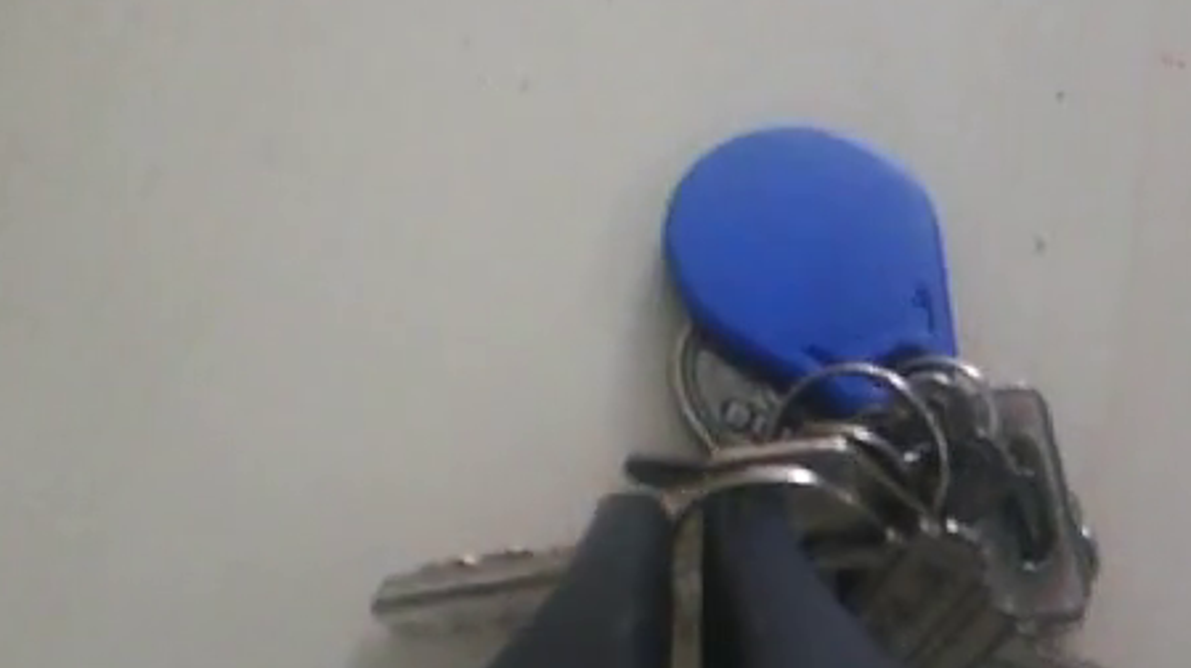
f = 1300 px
**If you stretched a string from the blue fob seen at column 807, row 258 straight to the pale bench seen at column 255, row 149, how long would it be? In inches, please.**
2.7 inches

**is the blue fob thinner than 3 inches across
Answer yes or no.**
yes

